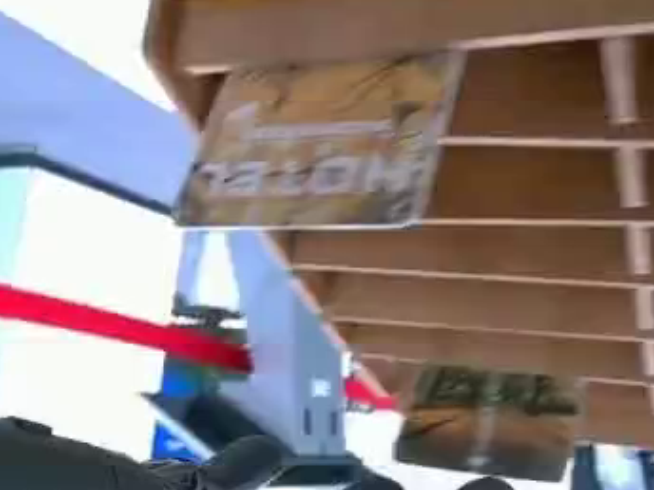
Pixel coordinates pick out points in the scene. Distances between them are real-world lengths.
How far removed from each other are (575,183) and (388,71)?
57 millimetres

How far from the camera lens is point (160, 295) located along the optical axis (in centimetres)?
420.3

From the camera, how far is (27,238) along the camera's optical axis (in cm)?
346.1

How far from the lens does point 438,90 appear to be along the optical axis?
0.506ft

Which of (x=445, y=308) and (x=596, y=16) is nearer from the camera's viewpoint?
(x=596, y=16)

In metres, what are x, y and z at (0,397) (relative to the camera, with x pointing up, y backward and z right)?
(-0.603, -3.269, -1.269)

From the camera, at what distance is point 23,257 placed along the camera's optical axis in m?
3.428

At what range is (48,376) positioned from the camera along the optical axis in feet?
11.480

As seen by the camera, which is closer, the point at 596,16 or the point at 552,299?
the point at 596,16

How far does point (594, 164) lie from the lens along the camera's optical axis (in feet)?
0.627

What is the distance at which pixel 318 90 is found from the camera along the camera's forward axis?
0.553ft

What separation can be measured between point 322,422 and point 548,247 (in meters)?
1.362

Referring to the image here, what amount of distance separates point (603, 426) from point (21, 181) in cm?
352.8

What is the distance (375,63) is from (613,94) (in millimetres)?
46

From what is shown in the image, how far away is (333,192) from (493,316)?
0.100 meters

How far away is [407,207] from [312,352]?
141.0 cm

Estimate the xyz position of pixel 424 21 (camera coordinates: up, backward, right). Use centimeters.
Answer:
(4.3, -16.0, 1.9)

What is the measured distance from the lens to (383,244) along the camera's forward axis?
0.231 meters

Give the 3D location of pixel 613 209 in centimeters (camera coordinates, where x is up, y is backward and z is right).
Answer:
(0.8, -18.2, 6.4)

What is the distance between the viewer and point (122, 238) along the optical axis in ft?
13.045
